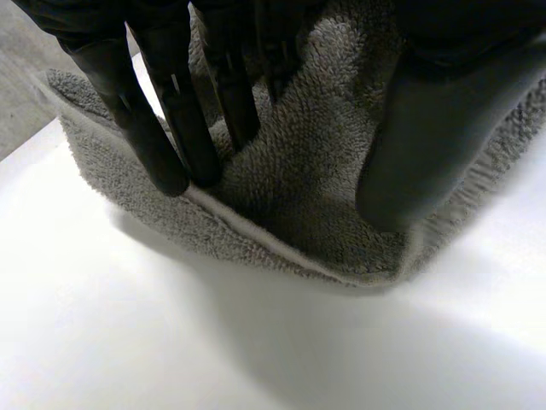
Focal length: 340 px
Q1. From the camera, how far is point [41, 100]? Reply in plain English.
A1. From where the picture was taken, point [41, 100] is about 0.525 meters away.

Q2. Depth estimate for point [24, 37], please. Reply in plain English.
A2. In this image, the depth of point [24, 37] is roughly 0.495 meters.

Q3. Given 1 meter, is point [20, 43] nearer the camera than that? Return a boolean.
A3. True

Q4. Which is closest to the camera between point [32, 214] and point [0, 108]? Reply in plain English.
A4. When point [32, 214] and point [0, 108] are compared by distance to the camera, the closer is point [32, 214].

